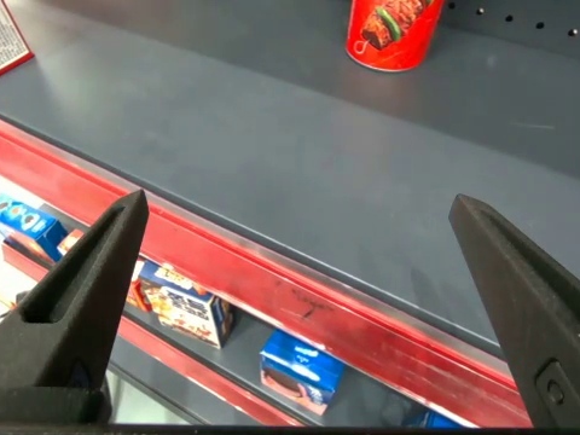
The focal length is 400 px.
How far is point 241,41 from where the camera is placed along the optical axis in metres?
0.291

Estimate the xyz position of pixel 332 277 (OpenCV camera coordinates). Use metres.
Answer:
(0.020, 0.028, 0.184)

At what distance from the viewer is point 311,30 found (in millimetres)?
302

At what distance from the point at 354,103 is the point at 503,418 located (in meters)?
0.185

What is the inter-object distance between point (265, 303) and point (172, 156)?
0.098 metres

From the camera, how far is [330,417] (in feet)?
1.524

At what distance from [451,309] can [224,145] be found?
14.6cm

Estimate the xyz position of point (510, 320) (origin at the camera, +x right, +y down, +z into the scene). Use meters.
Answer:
(0.052, 0.024, 0.095)

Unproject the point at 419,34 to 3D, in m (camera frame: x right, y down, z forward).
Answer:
(0.085, -0.120, 0.261)

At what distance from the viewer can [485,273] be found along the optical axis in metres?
0.106

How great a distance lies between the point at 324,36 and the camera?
29.8 cm

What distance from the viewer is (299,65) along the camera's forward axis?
0.899ft

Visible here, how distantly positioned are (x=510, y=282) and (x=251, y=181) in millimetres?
143

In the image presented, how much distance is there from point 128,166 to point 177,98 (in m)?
0.061

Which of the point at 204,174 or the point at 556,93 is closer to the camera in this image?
the point at 204,174

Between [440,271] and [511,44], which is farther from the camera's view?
[511,44]

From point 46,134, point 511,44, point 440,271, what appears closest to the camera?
point 440,271

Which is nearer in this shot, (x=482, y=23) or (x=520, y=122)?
(x=520, y=122)

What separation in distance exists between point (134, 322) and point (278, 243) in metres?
0.420

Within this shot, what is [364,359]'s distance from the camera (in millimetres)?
200

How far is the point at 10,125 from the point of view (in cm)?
23.5

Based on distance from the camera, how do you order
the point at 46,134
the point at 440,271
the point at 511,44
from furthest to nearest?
the point at 511,44 → the point at 46,134 → the point at 440,271

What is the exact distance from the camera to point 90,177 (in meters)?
0.220
